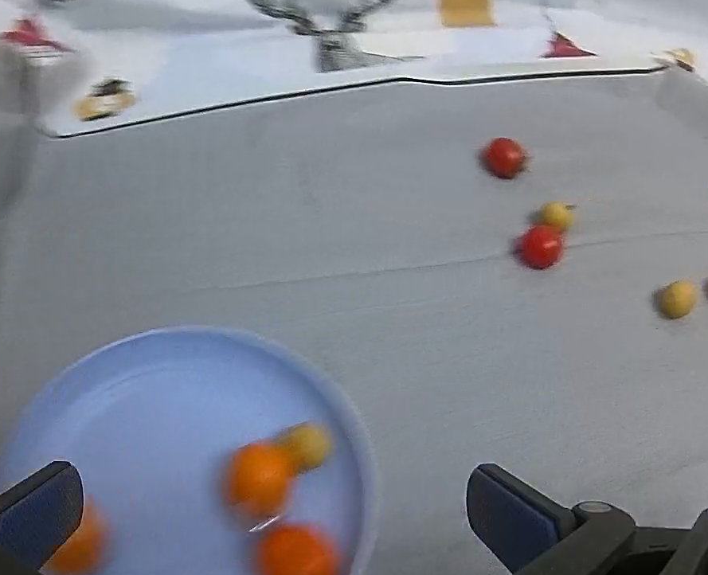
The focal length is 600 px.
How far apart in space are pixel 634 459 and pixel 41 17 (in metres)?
0.60

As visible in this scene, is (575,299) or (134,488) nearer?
(134,488)

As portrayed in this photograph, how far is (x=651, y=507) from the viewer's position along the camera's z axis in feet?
0.98

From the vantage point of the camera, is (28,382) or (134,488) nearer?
(134,488)

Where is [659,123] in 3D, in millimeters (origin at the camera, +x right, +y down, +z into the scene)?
(308, -164, 520)

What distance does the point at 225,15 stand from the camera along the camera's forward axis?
54.8cm

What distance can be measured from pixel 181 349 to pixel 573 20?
56.0 cm

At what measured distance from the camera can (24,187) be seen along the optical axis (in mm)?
413

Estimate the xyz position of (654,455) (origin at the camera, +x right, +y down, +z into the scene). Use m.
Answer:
(0.188, 0.098, 0.321)

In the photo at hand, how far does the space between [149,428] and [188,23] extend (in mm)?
424

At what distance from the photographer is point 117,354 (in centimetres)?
31.4

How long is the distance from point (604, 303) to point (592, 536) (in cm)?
33.6

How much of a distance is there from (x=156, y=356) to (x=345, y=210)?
0.18 m

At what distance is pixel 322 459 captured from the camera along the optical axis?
0.29 m

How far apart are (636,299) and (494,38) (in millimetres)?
332

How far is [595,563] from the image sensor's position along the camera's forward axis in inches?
2.99

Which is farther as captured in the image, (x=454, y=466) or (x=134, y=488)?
(x=454, y=466)

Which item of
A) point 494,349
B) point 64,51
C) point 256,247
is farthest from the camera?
point 64,51

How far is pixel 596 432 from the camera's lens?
1.086ft

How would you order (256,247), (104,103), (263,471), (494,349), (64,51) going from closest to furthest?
(263,471) → (494,349) → (256,247) → (64,51) → (104,103)

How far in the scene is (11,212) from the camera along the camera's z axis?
0.39 metres

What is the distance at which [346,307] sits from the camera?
0.38 m

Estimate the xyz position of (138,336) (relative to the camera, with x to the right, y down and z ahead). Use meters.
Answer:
(-0.121, 0.027, 0.318)
